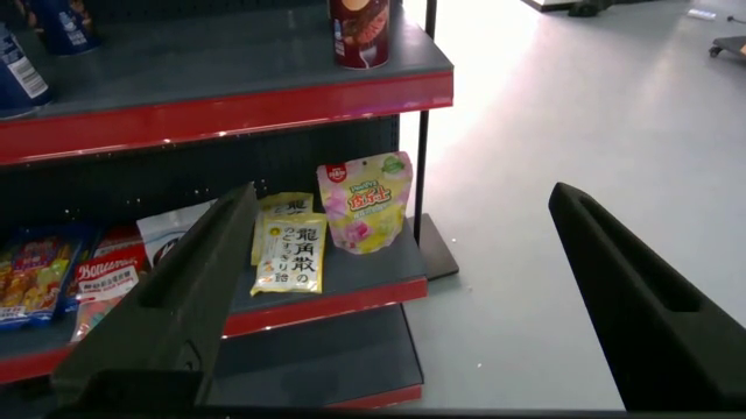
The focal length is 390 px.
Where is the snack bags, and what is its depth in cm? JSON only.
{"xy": [367, 204], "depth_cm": 71.7}
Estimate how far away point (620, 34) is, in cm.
288.4
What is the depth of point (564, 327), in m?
1.302
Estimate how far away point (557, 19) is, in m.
3.049
